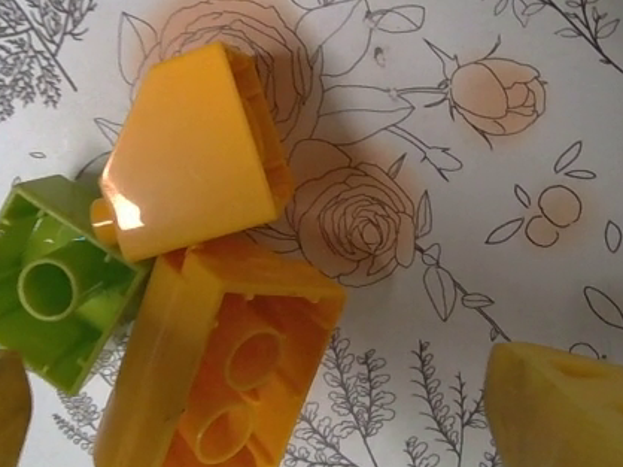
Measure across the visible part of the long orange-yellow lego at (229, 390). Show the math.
Physical span ≈ 3.7 cm
Opposite edges: (127, 350), (297, 418)
Apparent span = √((297 - 127)² + (418 - 350)²) = 183 px
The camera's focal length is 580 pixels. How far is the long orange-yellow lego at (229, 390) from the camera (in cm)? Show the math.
Distance = focal length × physical span / apparent span = 580 × 3.7 / 183 = 11.7 cm
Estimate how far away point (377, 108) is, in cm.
12.4
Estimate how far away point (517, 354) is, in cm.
8.3
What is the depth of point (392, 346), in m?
0.127
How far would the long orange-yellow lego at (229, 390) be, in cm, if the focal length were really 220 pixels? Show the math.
Distance = focal length × physical span / apparent span = 220 × 3.7 / 183 = 4.4 cm
